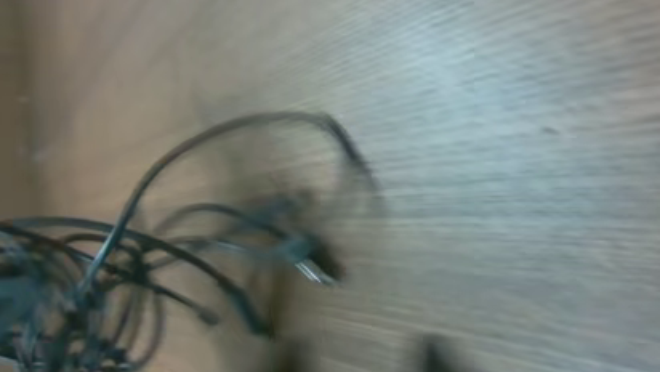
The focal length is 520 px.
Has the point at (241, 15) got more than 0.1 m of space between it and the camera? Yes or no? Yes
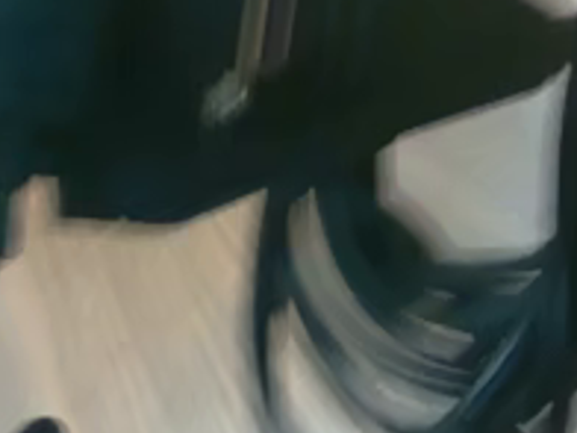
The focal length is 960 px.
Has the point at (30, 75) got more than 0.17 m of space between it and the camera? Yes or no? No
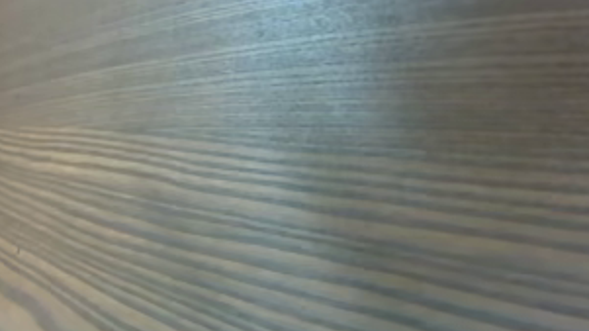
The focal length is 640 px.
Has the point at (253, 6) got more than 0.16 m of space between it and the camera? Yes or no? Yes
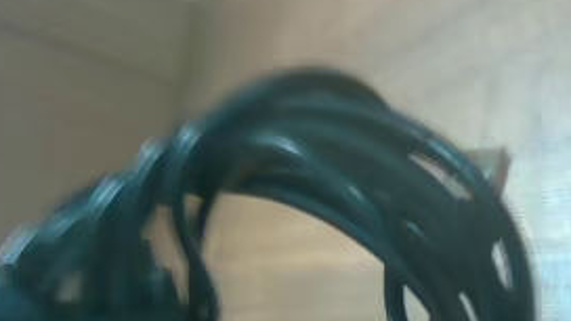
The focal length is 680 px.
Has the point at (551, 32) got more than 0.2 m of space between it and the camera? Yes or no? Yes
